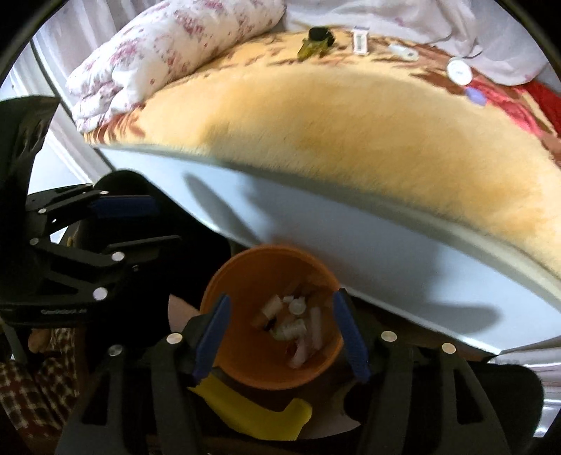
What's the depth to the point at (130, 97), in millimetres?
approximately 254 millimetres
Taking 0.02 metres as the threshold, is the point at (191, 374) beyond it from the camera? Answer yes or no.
yes
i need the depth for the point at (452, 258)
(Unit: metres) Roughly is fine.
approximately 0.19 metres
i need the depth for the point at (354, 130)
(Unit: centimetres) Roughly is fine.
approximately 13 centimetres
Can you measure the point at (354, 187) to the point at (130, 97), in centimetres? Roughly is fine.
approximately 42 centimetres
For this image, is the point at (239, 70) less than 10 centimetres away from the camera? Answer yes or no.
no
